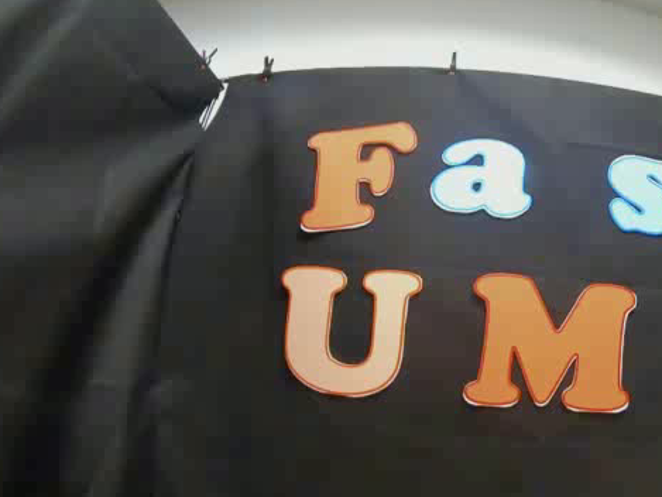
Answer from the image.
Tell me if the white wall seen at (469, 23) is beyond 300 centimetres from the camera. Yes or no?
no

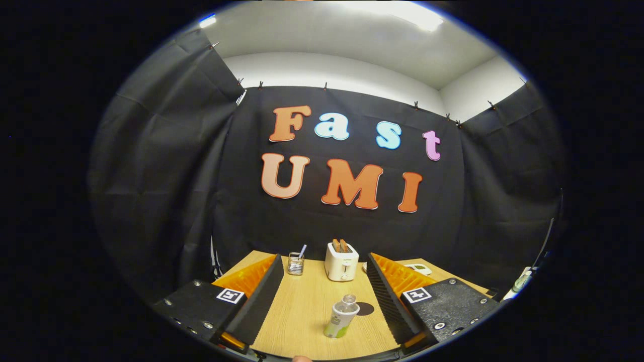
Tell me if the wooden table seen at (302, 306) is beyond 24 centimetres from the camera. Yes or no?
yes

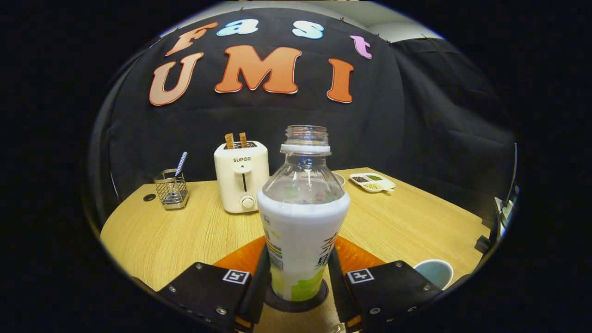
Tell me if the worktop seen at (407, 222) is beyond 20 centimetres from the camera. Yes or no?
yes

